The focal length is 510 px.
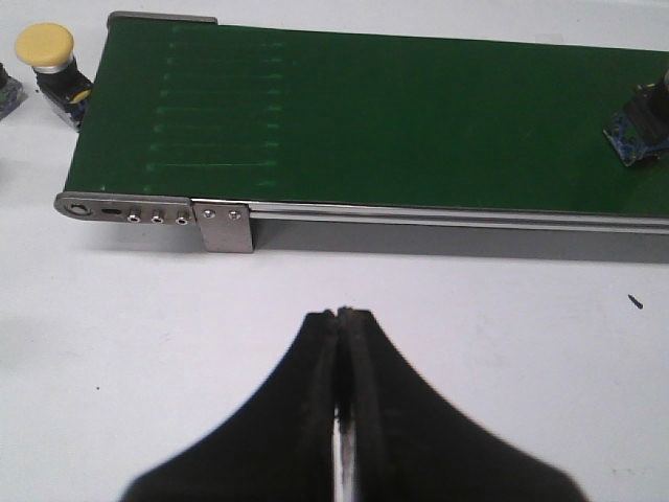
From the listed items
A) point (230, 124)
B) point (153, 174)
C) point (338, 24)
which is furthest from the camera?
point (338, 24)

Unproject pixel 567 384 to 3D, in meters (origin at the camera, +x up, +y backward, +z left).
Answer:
(-0.106, -0.349, -0.156)

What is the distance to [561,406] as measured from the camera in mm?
342

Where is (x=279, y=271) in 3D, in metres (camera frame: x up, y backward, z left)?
(-0.032, -0.371, 0.040)

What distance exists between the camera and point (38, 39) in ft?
1.156

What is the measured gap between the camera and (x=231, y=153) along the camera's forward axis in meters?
0.331

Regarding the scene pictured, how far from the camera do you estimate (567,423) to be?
1.106 ft

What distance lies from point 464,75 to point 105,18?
0.326 metres

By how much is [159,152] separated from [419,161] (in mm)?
168

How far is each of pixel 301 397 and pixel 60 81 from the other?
0.371 m

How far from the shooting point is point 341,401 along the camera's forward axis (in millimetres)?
103

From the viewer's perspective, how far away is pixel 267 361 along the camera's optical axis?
0.341 m

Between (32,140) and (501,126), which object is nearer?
(501,126)

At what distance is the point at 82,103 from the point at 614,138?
0.385 meters

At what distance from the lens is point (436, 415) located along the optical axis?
0.073m

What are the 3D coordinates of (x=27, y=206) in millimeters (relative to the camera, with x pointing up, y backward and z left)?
(15, -376, 224)

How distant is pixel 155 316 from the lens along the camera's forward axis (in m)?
0.348

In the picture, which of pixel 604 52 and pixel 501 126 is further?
pixel 604 52

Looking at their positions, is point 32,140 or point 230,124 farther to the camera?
point 32,140

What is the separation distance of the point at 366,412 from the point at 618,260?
1.264ft

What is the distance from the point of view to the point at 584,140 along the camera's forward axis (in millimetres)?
357

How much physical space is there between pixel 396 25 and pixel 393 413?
1.572ft

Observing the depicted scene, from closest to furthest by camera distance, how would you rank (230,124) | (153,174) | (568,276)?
(153,174)
(230,124)
(568,276)
